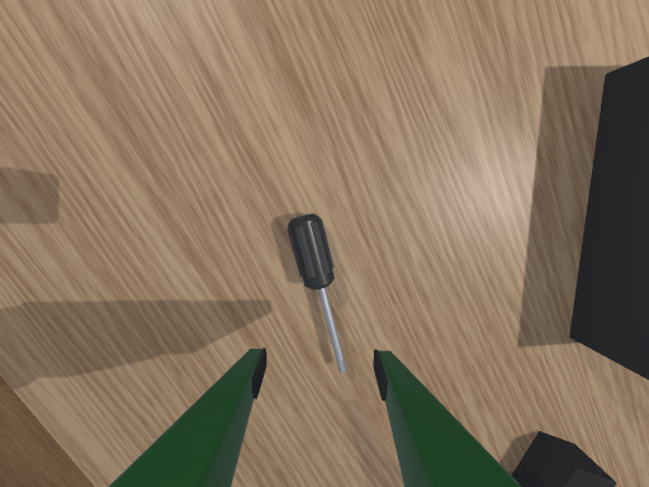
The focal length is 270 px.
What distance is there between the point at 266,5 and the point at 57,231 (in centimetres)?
20.2

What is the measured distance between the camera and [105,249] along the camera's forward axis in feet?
0.61

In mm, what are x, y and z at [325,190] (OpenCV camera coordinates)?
(0, -37, 188)

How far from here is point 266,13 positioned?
16.7cm

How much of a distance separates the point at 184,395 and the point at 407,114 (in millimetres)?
266

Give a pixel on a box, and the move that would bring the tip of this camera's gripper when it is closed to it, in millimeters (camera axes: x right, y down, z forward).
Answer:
(558, 466), offset (189, 125, 89)

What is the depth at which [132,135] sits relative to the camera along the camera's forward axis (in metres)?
0.17

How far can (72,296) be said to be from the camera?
0.19 metres

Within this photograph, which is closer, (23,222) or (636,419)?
(23,222)

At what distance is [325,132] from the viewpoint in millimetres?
181

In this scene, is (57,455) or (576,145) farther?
(57,455)

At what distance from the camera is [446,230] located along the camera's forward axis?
0.652 feet

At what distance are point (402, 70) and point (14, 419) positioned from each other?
1.78 m

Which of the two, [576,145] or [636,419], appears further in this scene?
[636,419]

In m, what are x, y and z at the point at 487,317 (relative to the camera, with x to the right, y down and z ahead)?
(0.130, 0.059, 0.214)

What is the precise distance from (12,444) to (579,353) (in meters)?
1.88

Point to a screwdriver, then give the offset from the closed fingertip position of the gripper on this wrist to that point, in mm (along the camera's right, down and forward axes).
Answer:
(316, 268), offset (-3, -37, 49)

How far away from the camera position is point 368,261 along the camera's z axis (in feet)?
0.65

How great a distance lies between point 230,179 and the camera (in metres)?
0.18
